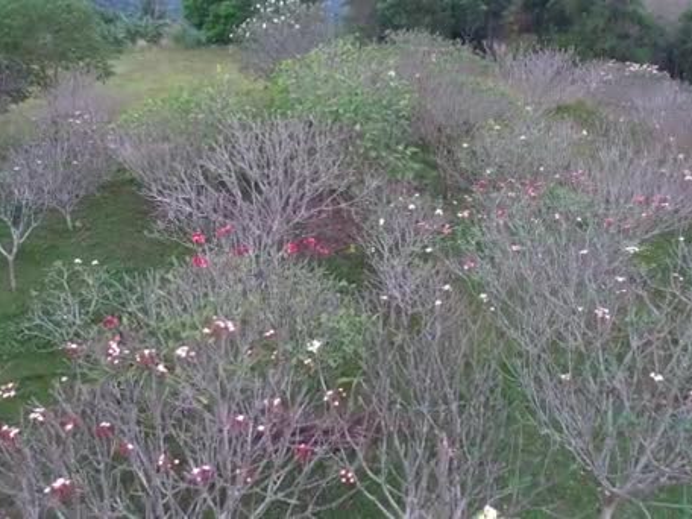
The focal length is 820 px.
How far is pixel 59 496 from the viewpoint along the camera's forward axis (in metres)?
3.33

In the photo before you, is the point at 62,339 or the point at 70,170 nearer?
the point at 62,339

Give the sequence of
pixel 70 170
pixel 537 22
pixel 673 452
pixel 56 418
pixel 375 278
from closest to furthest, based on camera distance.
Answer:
pixel 673 452 → pixel 56 418 → pixel 375 278 → pixel 70 170 → pixel 537 22

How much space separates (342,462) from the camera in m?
4.11

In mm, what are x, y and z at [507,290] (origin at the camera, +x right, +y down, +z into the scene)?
(1061, 204, 5428)

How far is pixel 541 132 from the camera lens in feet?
26.7

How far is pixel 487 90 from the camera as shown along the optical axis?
31.1 feet

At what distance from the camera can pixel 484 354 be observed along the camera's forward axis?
16.3ft

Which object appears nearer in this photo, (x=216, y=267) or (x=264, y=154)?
(x=216, y=267)

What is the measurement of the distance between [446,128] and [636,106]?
4.00 metres

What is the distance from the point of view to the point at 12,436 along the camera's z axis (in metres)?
3.95

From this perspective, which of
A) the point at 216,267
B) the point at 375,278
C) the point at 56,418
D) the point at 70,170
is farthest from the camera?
the point at 70,170

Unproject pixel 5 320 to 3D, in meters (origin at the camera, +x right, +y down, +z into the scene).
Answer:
(-2.72, 0.49, 6.56)

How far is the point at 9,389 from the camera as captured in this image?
16.8 feet

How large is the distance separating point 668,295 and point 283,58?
9311mm

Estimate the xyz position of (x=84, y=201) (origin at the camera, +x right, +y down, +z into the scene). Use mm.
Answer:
(-2906, -649, 9130)

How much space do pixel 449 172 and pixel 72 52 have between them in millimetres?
6442

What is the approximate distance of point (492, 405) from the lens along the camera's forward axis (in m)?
4.27

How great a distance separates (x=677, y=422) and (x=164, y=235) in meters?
5.18

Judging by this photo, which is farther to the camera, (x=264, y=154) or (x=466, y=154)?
(x=466, y=154)

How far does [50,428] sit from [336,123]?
467cm

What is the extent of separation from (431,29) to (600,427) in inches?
680

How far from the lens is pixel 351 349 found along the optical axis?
4821 millimetres
